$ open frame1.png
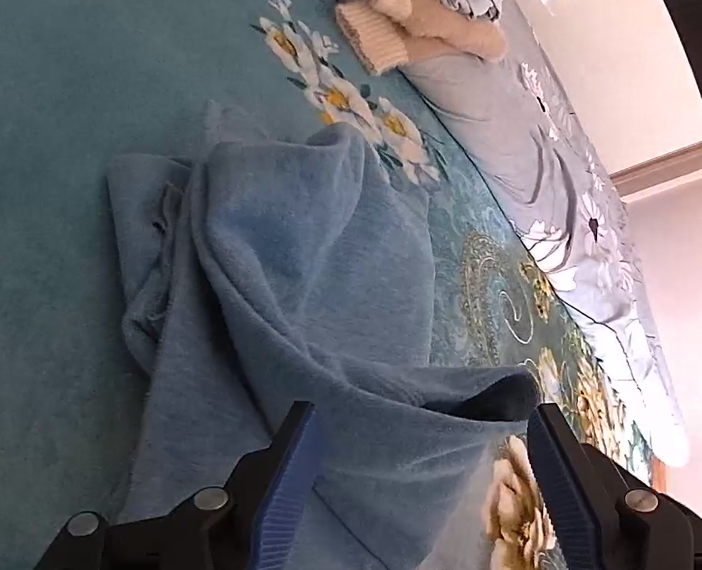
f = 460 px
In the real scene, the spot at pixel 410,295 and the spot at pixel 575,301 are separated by 0.45 metres, point to point.
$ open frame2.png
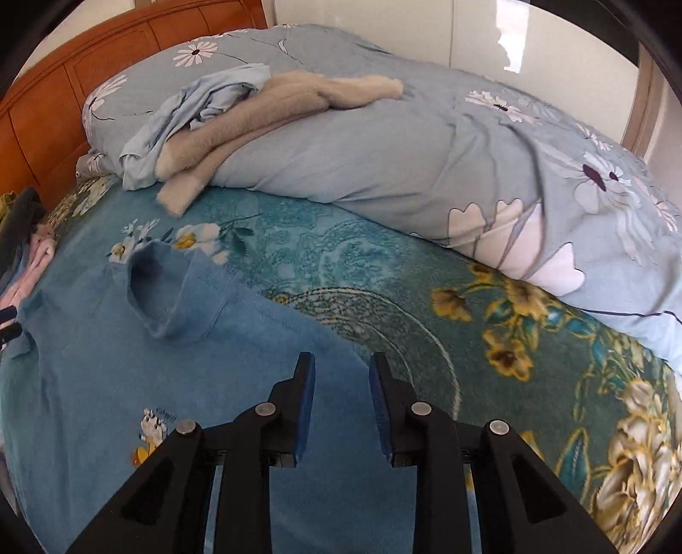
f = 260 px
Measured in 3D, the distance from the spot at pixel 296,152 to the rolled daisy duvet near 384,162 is 0.09 metres.
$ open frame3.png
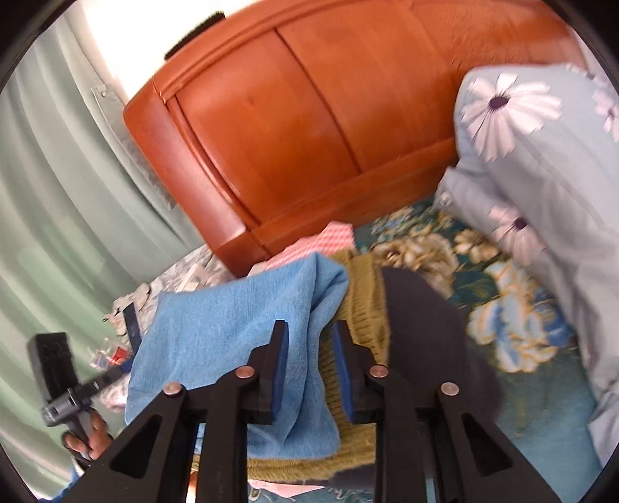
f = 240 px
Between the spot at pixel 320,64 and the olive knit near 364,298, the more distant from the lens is the spot at pixel 320,64.
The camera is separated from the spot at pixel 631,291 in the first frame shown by 0.96 metres.
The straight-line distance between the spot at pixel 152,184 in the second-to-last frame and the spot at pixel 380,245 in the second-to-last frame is 0.39 metres.
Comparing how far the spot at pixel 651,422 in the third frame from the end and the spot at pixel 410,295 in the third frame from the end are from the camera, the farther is the spot at pixel 651,422 in the third frame from the end.
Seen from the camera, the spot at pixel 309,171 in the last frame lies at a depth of 0.49 metres.
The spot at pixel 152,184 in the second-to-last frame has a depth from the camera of 0.33 metres.
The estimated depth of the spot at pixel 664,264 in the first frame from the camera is 2.56 metres.
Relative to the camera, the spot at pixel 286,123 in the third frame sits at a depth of 0.42 metres.
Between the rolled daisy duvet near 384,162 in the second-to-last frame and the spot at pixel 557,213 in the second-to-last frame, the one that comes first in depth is the spot at pixel 557,213 in the second-to-last frame.
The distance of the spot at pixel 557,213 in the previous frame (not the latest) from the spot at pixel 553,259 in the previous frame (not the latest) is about 0.04 metres.
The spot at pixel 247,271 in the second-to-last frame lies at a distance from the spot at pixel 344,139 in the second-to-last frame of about 0.16 metres.
